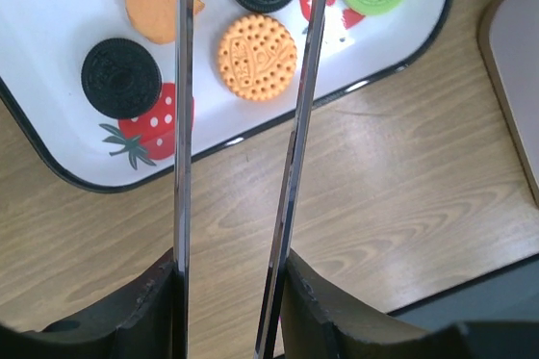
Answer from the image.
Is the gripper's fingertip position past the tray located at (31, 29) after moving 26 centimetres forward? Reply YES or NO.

YES.

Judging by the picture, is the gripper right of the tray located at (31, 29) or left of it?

right

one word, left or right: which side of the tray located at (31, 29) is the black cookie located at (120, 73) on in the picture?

right

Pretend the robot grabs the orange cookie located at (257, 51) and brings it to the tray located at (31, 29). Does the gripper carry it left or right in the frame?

left

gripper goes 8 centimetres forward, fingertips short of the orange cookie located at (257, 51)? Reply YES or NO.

YES.

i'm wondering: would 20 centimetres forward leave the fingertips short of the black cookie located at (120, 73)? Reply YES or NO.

NO.

